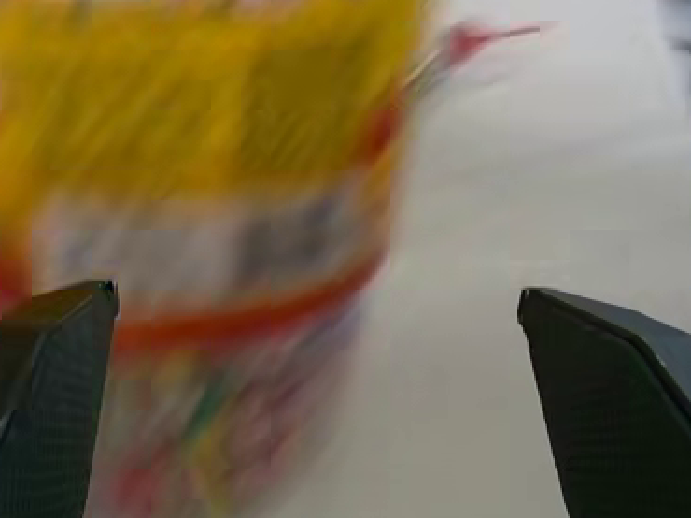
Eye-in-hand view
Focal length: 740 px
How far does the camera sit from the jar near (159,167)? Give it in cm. Roughly 10.4 cm.
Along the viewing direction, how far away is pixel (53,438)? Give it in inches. Roughly 2.9 in.
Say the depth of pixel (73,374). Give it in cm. Roughly 8.1 cm.
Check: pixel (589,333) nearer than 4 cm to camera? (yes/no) No.
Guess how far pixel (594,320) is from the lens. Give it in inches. Roughly 3.4 in.
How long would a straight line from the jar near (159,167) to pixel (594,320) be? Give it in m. Roughly 0.061 m.
